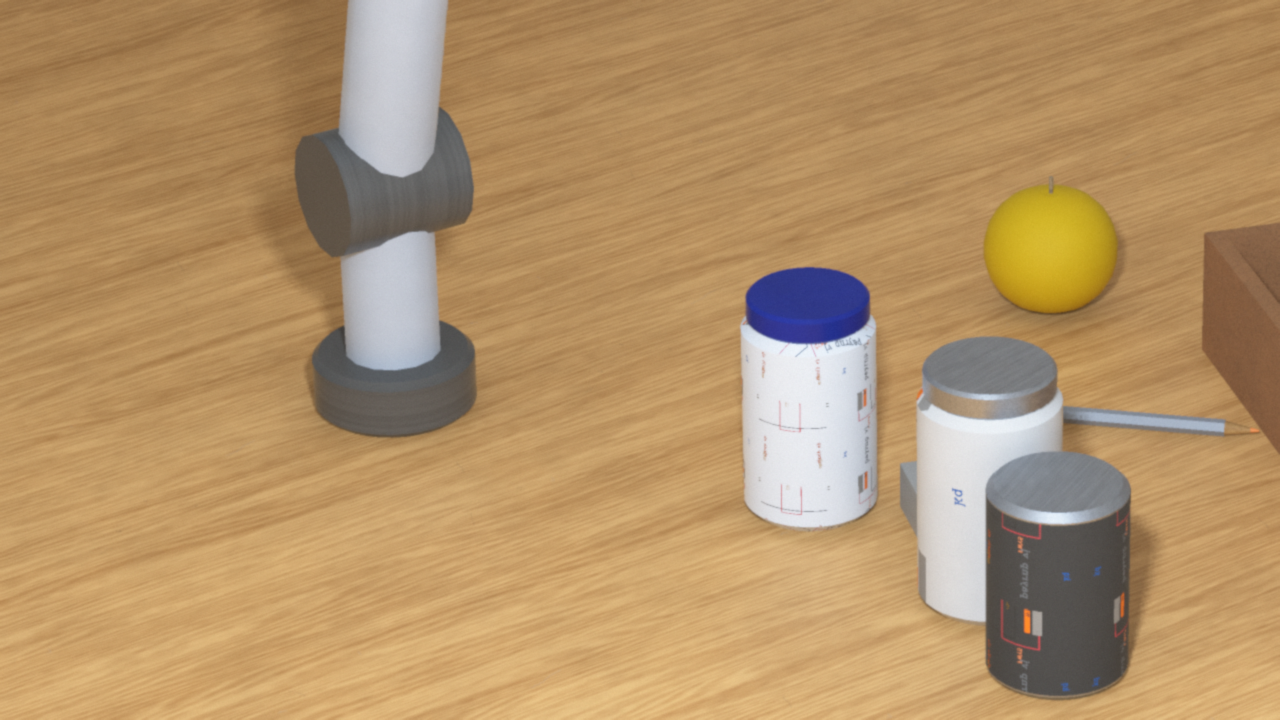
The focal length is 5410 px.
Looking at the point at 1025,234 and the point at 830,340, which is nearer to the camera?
the point at 830,340

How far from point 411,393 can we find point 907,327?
311 millimetres

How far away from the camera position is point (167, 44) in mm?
3559

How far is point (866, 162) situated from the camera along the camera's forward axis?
336.7cm

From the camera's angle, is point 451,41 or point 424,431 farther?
point 451,41

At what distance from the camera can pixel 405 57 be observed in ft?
9.67

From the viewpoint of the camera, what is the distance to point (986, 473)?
280.5 centimetres

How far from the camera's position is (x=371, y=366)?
10.038 feet

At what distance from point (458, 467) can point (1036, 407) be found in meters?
0.38

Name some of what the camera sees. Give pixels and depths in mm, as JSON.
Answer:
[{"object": "can", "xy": [1057, 575], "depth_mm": 2745}, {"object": "pencil", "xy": [1152, 421], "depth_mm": 3037}]

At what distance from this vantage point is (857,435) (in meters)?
2.93

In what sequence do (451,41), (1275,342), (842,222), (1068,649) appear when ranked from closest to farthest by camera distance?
(1068,649) < (1275,342) < (842,222) < (451,41)

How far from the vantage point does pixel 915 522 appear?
2.94 metres

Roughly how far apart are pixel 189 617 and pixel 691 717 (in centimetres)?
29.1

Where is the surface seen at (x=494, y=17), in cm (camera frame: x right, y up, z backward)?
(-9.6, 22.7, -358.3)

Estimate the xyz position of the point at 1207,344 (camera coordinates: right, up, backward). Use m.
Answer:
(0.327, 0.009, -3.117)

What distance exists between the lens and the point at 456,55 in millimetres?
3530

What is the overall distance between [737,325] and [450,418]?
20.4 cm
